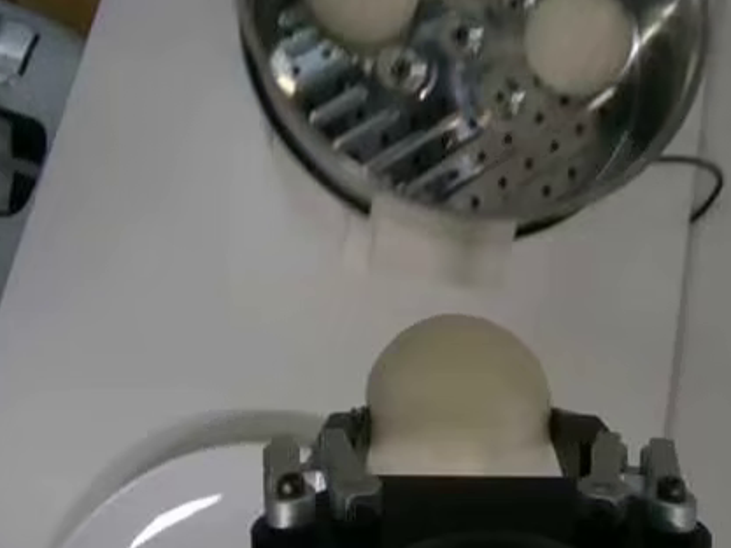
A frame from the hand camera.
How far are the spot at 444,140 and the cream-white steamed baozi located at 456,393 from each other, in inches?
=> I get 8.5 in.
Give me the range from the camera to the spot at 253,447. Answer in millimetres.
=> Maybe 459 mm.
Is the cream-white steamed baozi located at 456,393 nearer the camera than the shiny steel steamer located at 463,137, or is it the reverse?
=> Going with the cream-white steamed baozi.
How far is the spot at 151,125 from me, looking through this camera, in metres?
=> Maybe 0.521 m.
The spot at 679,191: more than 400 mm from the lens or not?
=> Yes.
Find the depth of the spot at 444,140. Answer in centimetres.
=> It's about 39.1 cm away.
